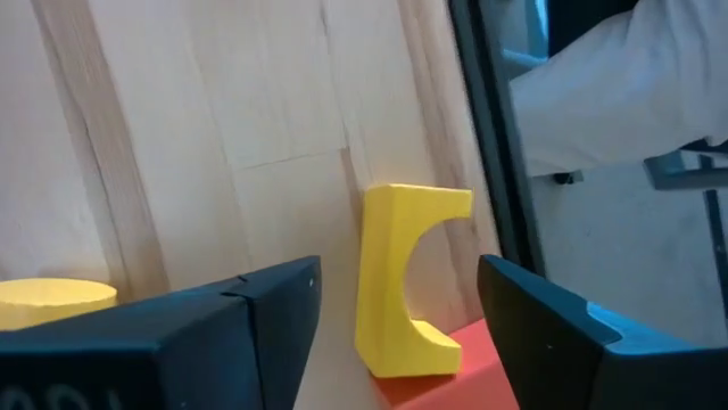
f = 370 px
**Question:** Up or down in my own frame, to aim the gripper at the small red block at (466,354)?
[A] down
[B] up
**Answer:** [A]

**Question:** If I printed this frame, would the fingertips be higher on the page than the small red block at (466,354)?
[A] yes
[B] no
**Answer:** [A]

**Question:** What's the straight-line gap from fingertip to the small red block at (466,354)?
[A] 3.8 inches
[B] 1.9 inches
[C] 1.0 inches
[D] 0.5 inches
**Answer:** [B]

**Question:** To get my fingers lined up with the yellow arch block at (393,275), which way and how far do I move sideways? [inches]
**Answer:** 0.1 inches left

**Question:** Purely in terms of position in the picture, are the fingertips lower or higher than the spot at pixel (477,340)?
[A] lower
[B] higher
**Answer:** [B]

